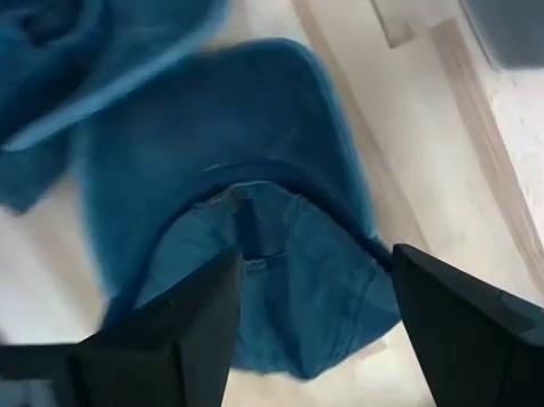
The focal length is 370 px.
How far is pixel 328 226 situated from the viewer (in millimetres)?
216

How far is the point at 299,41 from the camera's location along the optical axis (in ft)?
0.763

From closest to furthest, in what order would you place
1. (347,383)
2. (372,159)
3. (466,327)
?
(466,327), (372,159), (347,383)

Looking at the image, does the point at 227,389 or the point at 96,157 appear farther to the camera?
the point at 227,389

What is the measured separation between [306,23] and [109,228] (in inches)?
6.75

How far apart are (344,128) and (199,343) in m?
0.155

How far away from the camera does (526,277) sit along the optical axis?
0.833ft

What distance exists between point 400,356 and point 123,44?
0.285m

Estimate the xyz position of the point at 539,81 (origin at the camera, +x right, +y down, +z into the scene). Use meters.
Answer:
(0.168, -0.077, 0.223)

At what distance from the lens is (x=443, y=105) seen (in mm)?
233

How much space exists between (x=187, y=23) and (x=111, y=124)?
0.069m

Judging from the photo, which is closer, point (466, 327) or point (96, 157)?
point (466, 327)

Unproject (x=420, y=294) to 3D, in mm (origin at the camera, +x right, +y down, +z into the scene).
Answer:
(36, 22, 87)

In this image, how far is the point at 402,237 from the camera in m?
0.256

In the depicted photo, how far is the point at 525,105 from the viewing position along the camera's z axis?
0.746 feet

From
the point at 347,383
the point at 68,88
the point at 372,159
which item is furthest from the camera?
the point at 347,383

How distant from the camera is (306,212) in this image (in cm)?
22.2

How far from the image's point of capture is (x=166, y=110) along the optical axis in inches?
8.91

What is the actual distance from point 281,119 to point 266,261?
9.5 cm

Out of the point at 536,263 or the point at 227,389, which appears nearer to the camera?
the point at 536,263

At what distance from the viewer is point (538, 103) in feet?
0.743

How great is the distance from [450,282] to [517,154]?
206mm

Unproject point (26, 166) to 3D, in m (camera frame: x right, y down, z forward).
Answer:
(-0.132, -0.020, 0.206)
